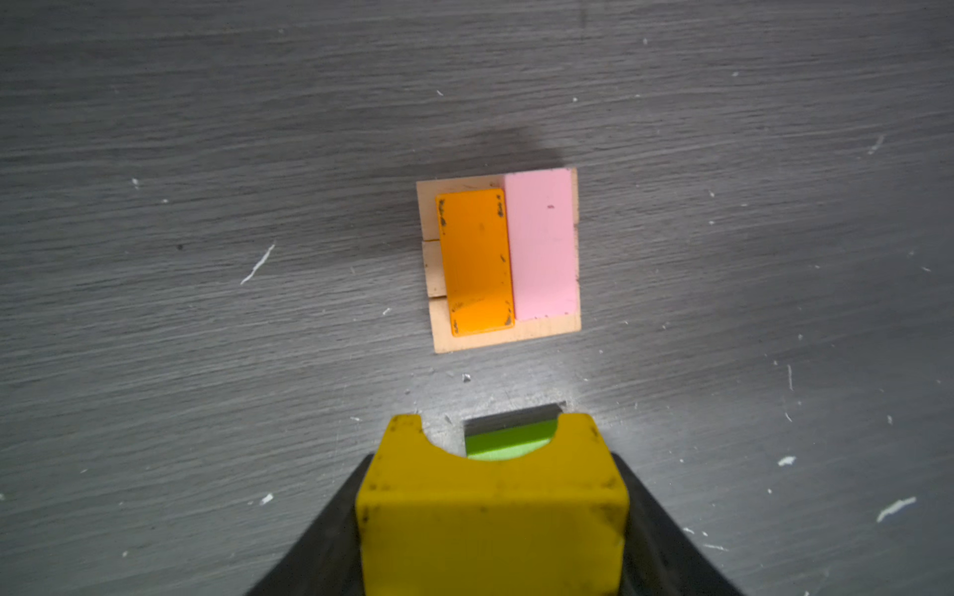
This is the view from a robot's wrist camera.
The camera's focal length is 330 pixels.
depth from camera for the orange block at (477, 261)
roughly 14.3 cm
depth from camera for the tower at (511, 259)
roughly 14.4 cm
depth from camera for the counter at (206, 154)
roughly 14.6 cm
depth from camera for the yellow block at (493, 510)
roughly 7.0 cm
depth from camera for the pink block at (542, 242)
roughly 14.5 cm
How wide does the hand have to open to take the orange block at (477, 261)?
roughly 2.9 cm
